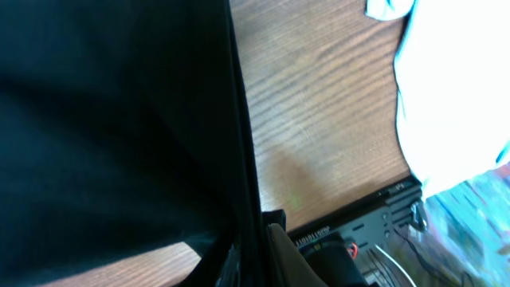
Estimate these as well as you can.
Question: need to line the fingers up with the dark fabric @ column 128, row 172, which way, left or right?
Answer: Easy: left.

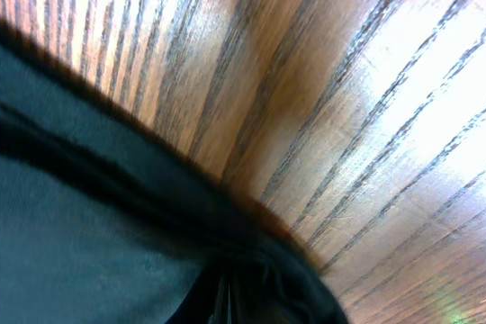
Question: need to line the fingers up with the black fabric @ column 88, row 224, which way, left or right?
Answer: Easy: left.

